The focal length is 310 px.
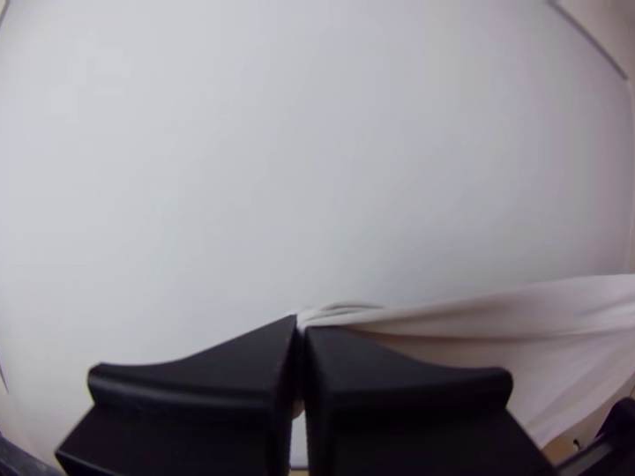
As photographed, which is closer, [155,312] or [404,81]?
[404,81]

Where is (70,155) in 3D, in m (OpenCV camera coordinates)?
(-0.378, -0.131, 0.344)

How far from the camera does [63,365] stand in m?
0.409

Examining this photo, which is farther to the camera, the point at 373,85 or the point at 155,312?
the point at 155,312

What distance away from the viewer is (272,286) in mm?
387

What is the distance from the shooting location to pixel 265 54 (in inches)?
13.24

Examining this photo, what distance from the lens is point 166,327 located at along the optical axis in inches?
15.45

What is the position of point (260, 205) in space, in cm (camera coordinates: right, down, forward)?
(-7.0, -4.0, 37.0)

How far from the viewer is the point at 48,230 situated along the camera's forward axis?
36.3 centimetres

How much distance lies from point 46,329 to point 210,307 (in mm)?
390

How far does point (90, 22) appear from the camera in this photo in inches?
11.90

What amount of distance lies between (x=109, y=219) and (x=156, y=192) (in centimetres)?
9.1

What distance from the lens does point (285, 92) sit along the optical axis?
1.139ft

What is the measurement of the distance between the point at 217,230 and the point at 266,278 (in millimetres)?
89

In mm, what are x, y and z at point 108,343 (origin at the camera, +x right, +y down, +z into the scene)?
(-345, 176, 396)

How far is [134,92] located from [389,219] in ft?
1.281

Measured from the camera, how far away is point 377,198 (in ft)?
1.225

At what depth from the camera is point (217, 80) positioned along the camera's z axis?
0.339 meters

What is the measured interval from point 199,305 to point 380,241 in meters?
0.256

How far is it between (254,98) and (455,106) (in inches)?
10.46
